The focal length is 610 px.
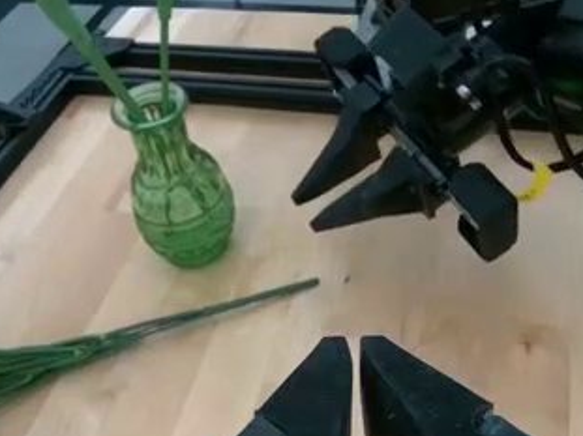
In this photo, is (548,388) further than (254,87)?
No

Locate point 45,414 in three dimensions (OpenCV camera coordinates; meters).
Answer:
(-0.161, 0.130, 0.389)

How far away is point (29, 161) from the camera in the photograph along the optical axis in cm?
58.3

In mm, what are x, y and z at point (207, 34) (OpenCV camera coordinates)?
(-95, -207, 708)

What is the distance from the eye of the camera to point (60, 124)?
0.621 metres

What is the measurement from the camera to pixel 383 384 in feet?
0.273

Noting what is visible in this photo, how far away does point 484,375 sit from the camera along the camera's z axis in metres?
0.378

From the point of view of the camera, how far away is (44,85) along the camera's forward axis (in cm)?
64.0

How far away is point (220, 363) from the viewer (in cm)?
40.4

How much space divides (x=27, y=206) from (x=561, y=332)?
1.456 feet

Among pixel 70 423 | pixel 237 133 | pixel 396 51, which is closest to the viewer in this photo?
pixel 396 51

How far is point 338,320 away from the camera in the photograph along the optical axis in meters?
0.419

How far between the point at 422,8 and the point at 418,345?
25.3 centimetres

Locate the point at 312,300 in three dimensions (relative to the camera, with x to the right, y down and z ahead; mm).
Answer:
(15, 60, 435)

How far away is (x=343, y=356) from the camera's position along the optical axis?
3.74 inches

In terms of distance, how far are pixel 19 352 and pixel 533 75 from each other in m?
0.369

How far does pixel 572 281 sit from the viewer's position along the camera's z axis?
0.422 metres

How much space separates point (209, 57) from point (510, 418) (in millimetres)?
463

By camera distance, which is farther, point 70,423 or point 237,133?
point 237,133

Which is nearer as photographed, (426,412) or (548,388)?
(426,412)

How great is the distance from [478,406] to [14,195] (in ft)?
1.802

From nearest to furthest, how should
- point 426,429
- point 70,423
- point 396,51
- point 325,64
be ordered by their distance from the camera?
point 426,429 → point 396,51 → point 70,423 → point 325,64

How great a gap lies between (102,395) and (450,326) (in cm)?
23.8
